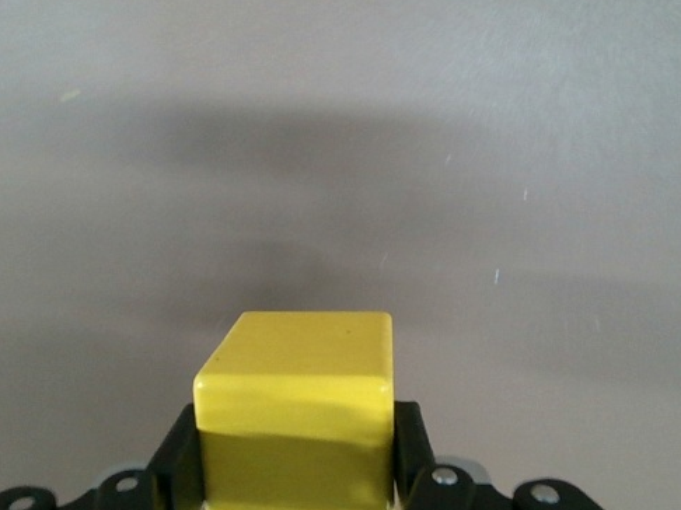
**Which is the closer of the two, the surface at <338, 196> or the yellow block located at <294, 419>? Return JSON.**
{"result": "yellow block located at <294, 419>"}

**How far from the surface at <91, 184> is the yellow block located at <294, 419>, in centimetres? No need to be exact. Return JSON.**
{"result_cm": 22}

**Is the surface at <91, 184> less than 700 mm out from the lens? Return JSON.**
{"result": true}

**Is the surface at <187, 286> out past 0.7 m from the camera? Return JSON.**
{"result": false}

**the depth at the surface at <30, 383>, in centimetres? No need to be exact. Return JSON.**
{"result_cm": 34}

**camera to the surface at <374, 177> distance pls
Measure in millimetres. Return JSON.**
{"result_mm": 275}

